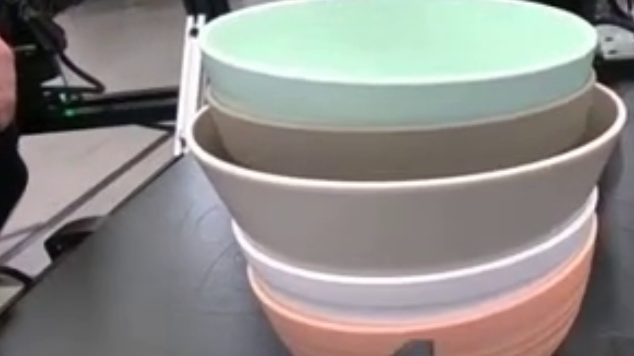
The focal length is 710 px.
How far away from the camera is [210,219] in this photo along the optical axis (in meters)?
0.56

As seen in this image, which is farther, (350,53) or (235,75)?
(350,53)

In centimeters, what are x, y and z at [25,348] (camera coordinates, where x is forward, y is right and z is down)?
(44.6, -17.1, 10.3)

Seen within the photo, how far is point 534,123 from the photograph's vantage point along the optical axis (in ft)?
0.72

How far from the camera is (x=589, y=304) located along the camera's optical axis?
13.42 inches

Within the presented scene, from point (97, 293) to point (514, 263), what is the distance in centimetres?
33.9

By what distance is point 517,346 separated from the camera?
0.790 feet

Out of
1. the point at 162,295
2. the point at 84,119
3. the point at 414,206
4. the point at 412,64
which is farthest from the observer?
the point at 84,119

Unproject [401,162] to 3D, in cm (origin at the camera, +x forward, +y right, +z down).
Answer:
(22.4, 2.7, -0.5)

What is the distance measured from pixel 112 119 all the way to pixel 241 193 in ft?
2.24

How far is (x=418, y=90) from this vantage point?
21.6cm

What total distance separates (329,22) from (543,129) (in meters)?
0.14

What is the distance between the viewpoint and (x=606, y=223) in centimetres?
40.9

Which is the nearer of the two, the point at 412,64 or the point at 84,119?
the point at 412,64

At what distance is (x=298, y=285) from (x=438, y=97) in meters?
0.08

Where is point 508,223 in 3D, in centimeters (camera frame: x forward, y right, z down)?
(21.9, 6.2, 1.4)

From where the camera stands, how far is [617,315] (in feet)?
1.07

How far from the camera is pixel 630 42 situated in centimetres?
67.3

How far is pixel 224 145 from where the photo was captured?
0.845ft

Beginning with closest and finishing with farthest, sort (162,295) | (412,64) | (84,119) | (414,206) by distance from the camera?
(414,206) < (412,64) < (162,295) < (84,119)

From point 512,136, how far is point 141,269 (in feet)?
1.15

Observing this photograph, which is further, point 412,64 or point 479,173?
point 412,64
